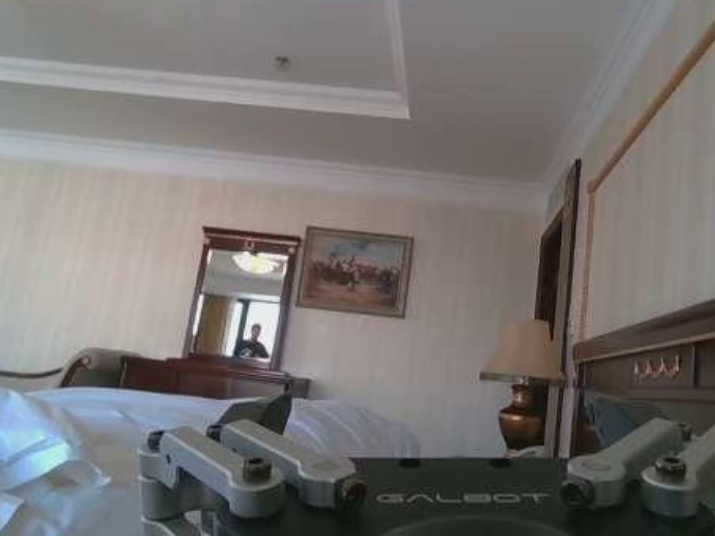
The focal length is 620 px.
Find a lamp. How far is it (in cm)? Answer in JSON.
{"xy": [524, 361], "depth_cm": 297.8}
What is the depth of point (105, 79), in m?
3.810
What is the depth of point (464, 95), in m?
3.359
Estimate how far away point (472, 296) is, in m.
4.458
